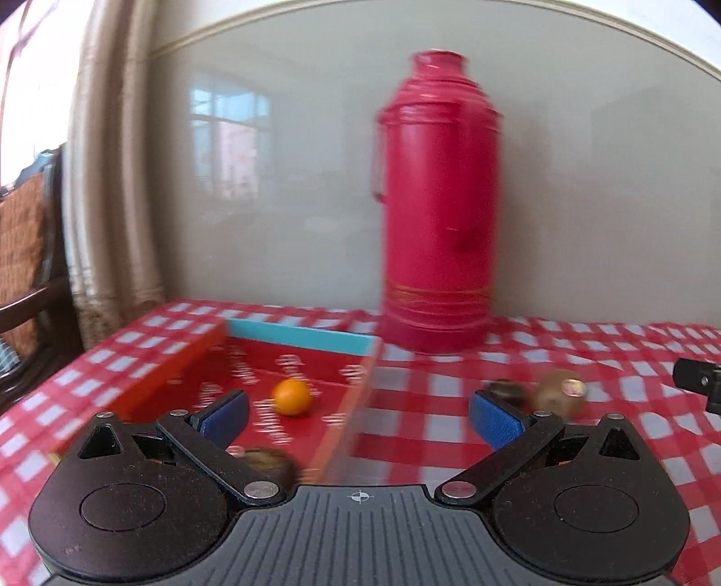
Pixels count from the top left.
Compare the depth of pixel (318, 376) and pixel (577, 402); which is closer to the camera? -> pixel (577, 402)
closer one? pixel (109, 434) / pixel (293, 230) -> pixel (109, 434)
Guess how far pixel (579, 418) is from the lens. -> roughly 25.7 centimeters
